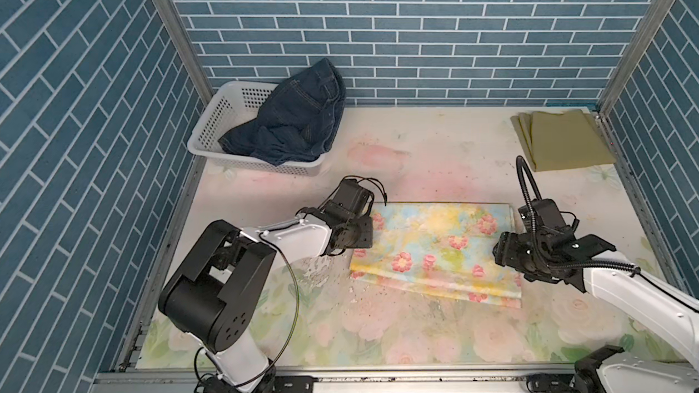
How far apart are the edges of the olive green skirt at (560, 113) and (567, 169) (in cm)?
18.7
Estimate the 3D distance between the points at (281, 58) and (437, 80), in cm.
44.9
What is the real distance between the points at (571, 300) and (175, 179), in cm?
100.4
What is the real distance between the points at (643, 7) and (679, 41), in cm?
13.5
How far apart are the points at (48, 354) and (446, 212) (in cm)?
77.6
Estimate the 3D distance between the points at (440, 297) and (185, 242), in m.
0.604
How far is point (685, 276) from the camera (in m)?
0.948
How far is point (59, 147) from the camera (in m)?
0.690
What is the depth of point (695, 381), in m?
0.451
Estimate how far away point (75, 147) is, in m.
0.725
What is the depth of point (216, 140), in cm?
111.0
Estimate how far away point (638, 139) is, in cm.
112.0
